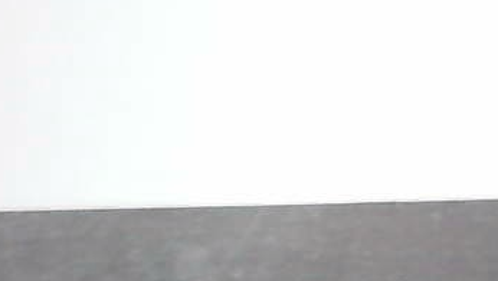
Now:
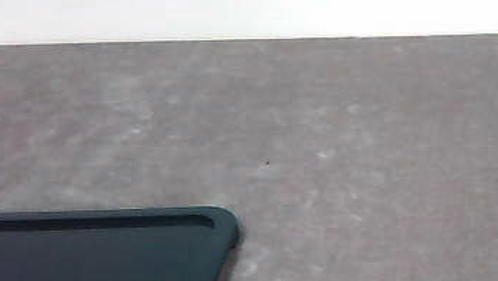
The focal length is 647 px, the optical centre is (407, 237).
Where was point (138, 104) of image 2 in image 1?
[207, 279]
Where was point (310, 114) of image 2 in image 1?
out of view
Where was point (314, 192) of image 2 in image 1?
out of view
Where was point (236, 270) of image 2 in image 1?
out of view
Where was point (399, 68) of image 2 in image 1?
[437, 239]
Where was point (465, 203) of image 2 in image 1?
out of view
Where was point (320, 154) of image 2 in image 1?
out of view
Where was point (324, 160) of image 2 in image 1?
out of view
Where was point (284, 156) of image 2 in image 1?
out of view
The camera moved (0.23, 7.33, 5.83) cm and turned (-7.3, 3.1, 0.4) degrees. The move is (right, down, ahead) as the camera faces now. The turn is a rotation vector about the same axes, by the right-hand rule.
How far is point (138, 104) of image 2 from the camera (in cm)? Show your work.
Same point in image 1: (207, 279)
Lens distortion: small
Without the rotation = (207, 279) rotated by (7.3, -3.1, -0.4) degrees = (168, 198)
Disparity in y = 198 - 104 = 94 px
Pixels from centre = 198 - 237 = -39 px
Depth = (focal length * move down - pixels from centre * move ahead) / disparity = (647 * 7.33 - (-39) * 5.83) / 94 = (4742.51 - (-227.37)) / 94 = 4969.88 / 94 = 52.9 cm
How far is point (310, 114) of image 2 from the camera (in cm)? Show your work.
Same point in image 1: out of view, so can't triangulate
Depth by eye: about 51.7 cm
